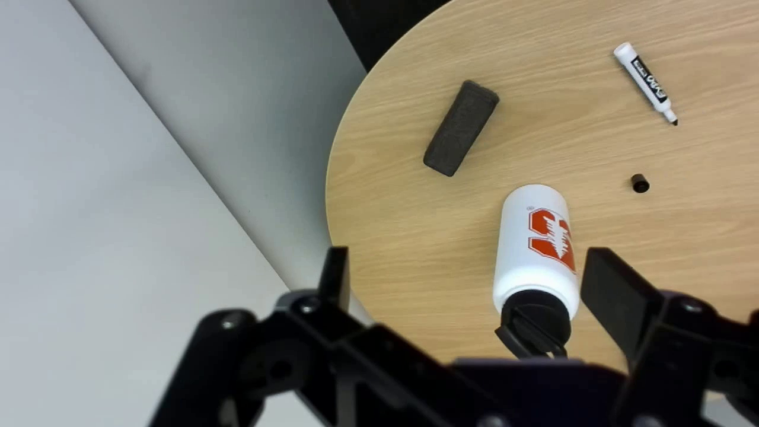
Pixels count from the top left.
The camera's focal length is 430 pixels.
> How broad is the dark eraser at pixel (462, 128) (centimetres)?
About 5.1 centimetres
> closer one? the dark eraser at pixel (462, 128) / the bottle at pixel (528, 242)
The bottle
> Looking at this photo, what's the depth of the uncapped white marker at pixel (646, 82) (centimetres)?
About 49.8 centimetres
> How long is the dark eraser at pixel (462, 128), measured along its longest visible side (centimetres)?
About 12.7 centimetres
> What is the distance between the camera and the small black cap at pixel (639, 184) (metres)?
About 0.555 metres
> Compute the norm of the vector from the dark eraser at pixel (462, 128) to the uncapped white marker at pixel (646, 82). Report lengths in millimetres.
About 214 millimetres
